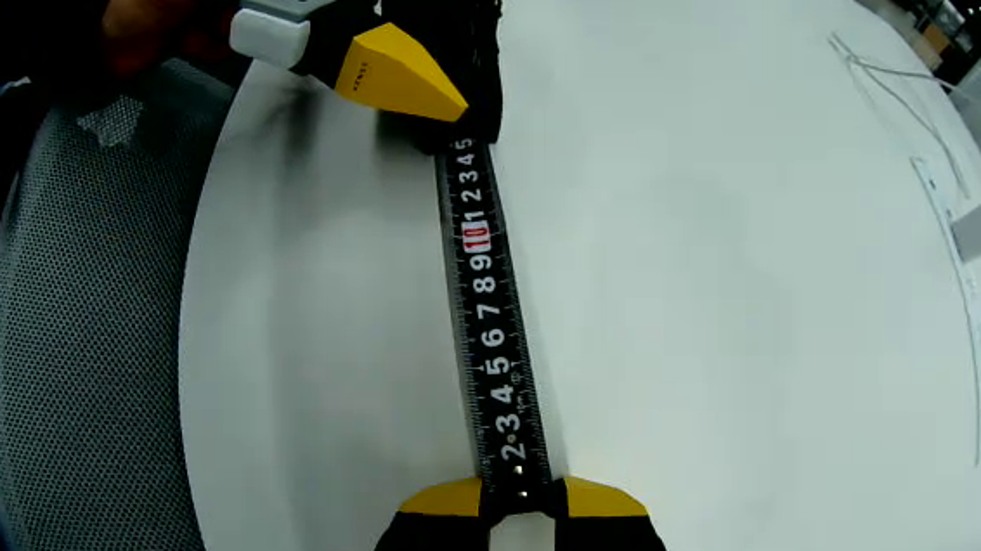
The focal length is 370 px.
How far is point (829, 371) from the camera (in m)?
0.13
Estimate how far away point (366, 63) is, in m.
0.09
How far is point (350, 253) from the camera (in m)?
0.14
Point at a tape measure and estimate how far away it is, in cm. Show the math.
Location: (491, 343)
Endpoints: (455, 332), (522, 321)
Apparent size = √((522 - 455)² + (332 - 321)²) = 68 px
Actual size ≈ 2.3 cm
Distance = focal length × actual size / apparent size = 370 × 2.3 / 68 = 12.5 cm
